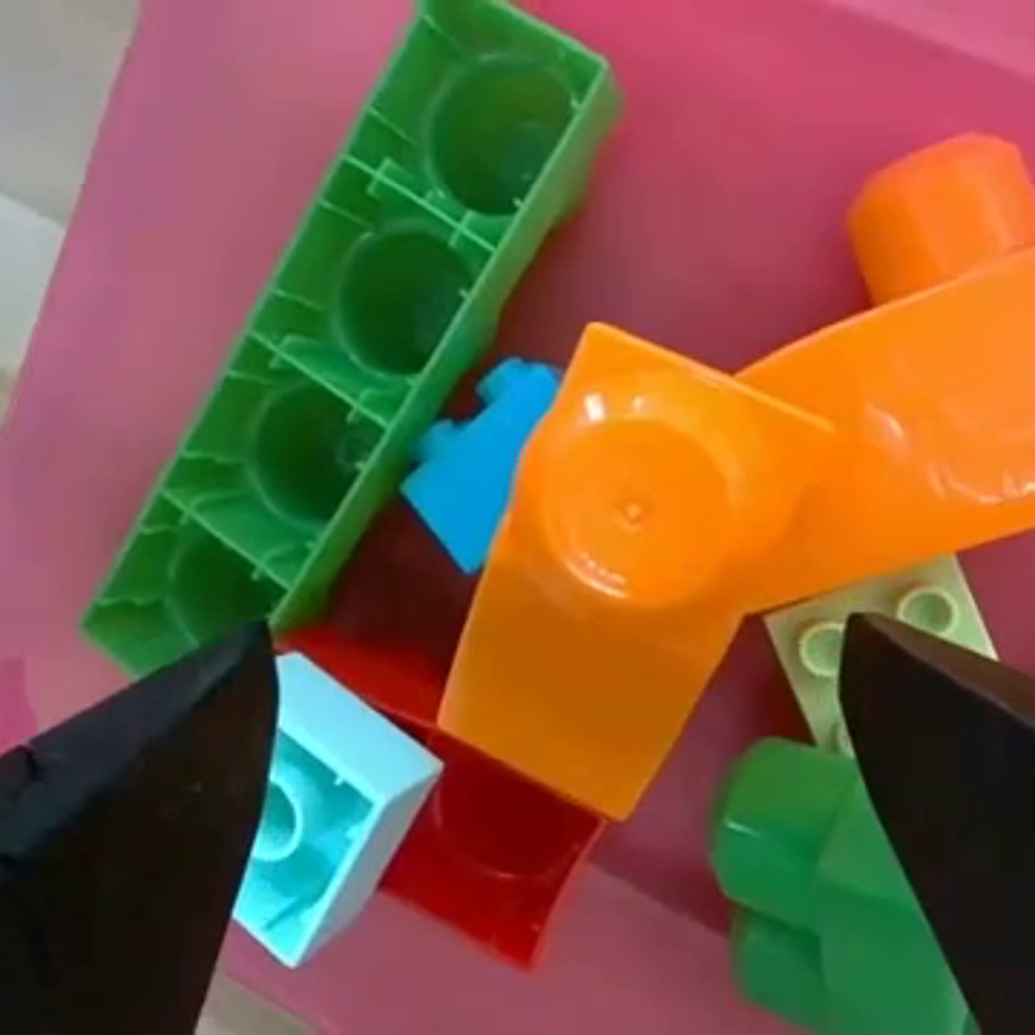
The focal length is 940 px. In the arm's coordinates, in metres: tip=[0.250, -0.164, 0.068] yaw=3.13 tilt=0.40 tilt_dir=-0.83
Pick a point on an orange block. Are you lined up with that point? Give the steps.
Orange block: pixel (639, 576)
Where the gripper would land: (595, 655)
Offset right in the picture ≈ 0.008 m
Offset up in the picture ≈ 0.013 m
Picture right, in the arm's axes = (cos(yaw), sin(yaw)) = (cos(3.13), sin(3.13)) = (-1.000, 0.012)
Picture up, in the arm's axes = (-sin(yaw), cos(yaw)) = (-0.012, -1.000)
Move = offset right × picture right + offset up × picture up = 0.008 × (-1.000, 0.012) + 0.013 × (-0.012, -1.000) = (-0.008, -0.013) m
Target = tip + move = (0.250, -0.164) + (-0.008, -0.013) = (0.242, -0.177) m
Length of the move = √((-0.008)² + (-0.013)²) = 0.015 m
Lined up (within 0.02 m)? 0.015 < 0.02, so yes
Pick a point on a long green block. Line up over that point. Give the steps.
Long green block: pixel (355, 317)
Where the gripper would land: (595, 655)
Offset right in the picture ≈ -0.049 m
Offset up in the picture ≈ 0.047 m
Picture right, in the arm's axes = (cos(yaw), sin(yaw)) = (cos(3.13), sin(3.13)) = (-1.000, 0.012)
Picture up, in the arm's axes = (-sin(yaw), cos(yaw)) = (-0.012, -1.000)
Move = offset right × picture right + offset up × picture up = -0.049 × (-1.000, 0.012) + 0.047 × (-0.012, -1.000) = (0.048, -0.048) m
Target = tip + move = (0.250, -0.164) + (0.048, -0.048) = (0.298, -0.212) m
Length of the move = √(0.048² + (-0.048)²) = 0.068 m
Lined up already (within 0.02 m)? 0.068 ≥ 0.02, so no
